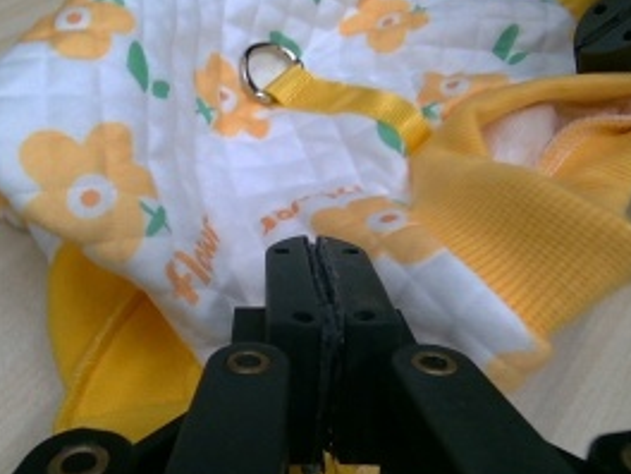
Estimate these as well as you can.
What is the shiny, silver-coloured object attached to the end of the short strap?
A metal D-ring.
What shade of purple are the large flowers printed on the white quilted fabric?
They are not purple; they are orange.
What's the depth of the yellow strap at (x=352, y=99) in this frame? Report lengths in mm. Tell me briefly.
The depth of the yellow strap at (x=352, y=99) is 149 millimeters.
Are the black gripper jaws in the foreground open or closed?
Closed.
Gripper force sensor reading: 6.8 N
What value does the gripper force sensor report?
The gripper force sensor reports 6.8 N.
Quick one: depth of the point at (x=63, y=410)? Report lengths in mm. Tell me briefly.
From where the picture was taken, the point at (x=63, y=410) is about 94 millimeters away.
